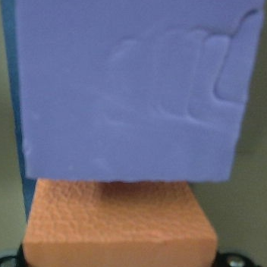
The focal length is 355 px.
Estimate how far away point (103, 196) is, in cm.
12.3
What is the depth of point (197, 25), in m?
0.085
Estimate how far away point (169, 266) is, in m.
0.108
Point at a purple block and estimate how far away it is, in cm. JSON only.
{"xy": [133, 66], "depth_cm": 8.9}
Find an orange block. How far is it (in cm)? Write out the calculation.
Pixel: (118, 241)
Edge pixels: (24, 251), (213, 255)
Apparent span = sqrt((213 - 24)**2 + (255 - 251)**2) = 189 px
Real span ~ 5.7 cm
Depth = focal length * real span / apparent span = 355 * 5.7 / 189 = 10.7 cm
